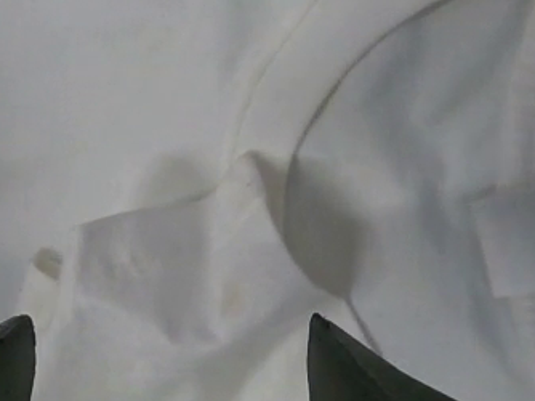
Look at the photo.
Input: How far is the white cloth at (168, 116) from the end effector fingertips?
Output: 10.1 cm.
